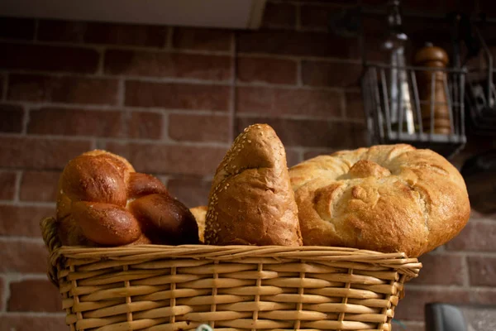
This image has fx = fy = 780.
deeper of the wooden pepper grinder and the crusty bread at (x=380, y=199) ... The wooden pepper grinder
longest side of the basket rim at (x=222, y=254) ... 41 cm
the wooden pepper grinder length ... 16 cm
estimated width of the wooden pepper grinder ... 4 cm
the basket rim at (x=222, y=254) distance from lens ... 84 cm
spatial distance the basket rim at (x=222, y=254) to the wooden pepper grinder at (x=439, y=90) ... 65 cm
